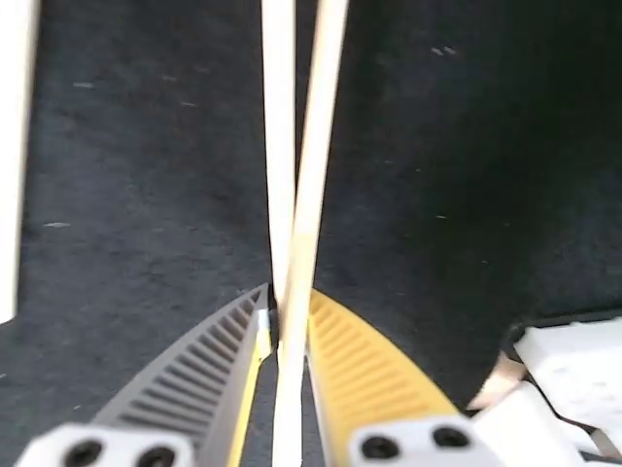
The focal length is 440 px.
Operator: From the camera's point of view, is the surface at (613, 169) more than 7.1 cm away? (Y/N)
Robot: Y
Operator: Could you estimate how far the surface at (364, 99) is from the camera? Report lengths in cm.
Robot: 11.9 cm
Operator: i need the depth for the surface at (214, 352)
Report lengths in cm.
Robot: 9.5 cm
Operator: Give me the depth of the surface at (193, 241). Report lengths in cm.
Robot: 13.6 cm
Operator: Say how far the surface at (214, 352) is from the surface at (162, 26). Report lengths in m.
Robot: 0.079 m
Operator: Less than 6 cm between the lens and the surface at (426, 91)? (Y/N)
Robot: N
